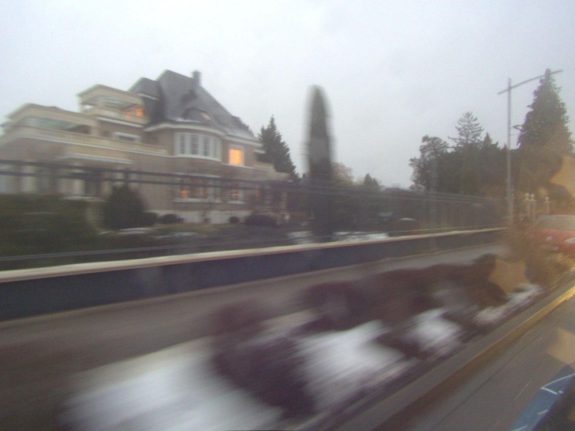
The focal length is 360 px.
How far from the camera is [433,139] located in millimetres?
38710

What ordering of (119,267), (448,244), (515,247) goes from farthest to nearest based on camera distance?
(448,244) > (515,247) > (119,267)

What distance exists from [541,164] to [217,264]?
34.5 metres

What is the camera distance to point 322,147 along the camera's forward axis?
10.5m

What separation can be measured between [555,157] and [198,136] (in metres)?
30.1

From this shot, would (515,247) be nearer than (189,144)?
Yes

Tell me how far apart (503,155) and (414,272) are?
1202 inches

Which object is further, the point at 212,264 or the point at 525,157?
the point at 525,157

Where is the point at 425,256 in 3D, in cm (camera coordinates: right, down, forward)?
(421, 121, 1122)

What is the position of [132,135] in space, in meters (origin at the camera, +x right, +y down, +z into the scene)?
(-12.31, -6.08, 27.49)

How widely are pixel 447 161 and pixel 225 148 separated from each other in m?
21.6

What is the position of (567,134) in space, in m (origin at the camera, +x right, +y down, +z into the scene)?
(27.60, -7.69, 36.96)

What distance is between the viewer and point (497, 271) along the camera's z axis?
19.7 ft

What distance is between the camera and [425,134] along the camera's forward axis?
1527 inches

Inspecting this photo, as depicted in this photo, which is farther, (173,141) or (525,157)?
(525,157)

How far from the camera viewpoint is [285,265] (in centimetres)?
766

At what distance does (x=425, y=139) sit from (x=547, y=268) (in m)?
33.9

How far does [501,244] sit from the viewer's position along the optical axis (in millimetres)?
9751

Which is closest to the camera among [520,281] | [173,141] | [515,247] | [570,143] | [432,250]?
[520,281]

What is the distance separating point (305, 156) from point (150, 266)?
6372mm

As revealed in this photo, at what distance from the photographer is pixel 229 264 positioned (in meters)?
6.53

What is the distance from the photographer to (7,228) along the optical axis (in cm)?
620

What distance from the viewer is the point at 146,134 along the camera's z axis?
28.5 metres
